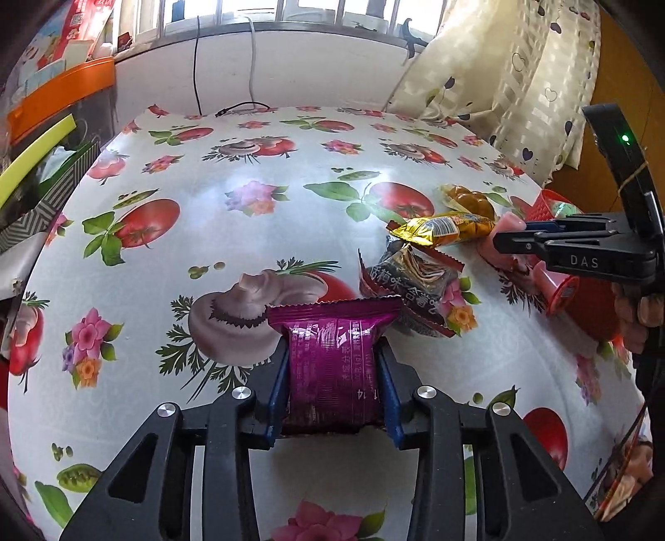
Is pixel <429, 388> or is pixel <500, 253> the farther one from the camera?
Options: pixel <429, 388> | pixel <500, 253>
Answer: pixel <500, 253>
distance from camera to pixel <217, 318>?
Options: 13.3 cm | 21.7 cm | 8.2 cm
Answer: 13.3 cm
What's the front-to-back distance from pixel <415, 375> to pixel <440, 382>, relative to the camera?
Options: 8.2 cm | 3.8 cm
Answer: 3.8 cm
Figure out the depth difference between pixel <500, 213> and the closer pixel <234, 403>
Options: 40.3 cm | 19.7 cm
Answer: 19.7 cm
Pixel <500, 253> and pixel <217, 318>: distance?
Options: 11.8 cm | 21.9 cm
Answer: 21.9 cm
